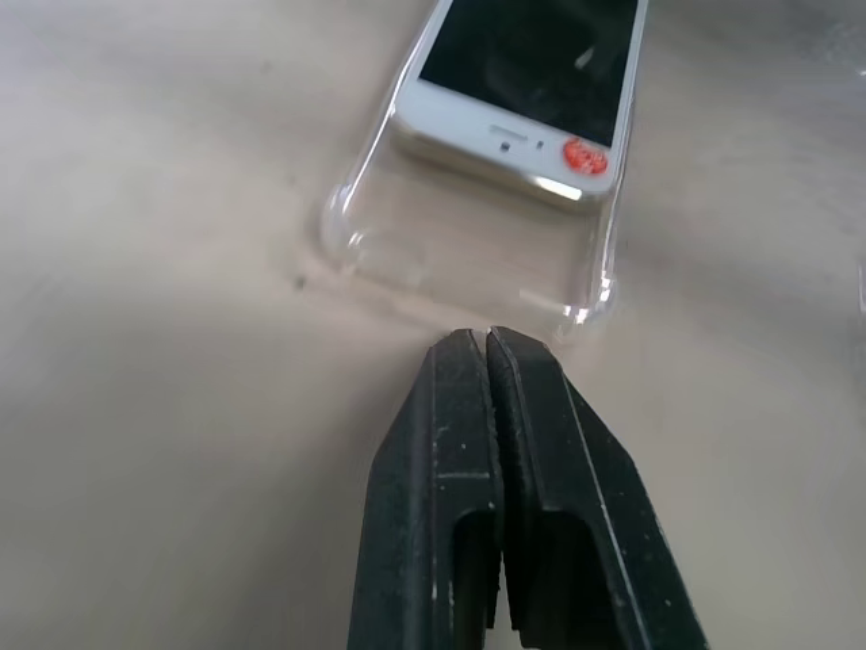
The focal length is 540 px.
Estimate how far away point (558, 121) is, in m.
0.124
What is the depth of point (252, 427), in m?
0.088
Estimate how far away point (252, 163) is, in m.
0.112
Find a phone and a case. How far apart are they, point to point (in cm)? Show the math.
Phone: at (518, 87), depth ≈ 12.7 cm
Case: at (420, 222), depth ≈ 11.3 cm
Offset in the image plane ≈ 4.2 cm
Depth offset = 12.7 - 11.3 = 1.4 cm
Straight-line distance = sqrt(offset in the image plane^2 + depth offset^2) = sqrt(4.2^2 + 1.4^2) = 4.4 cm
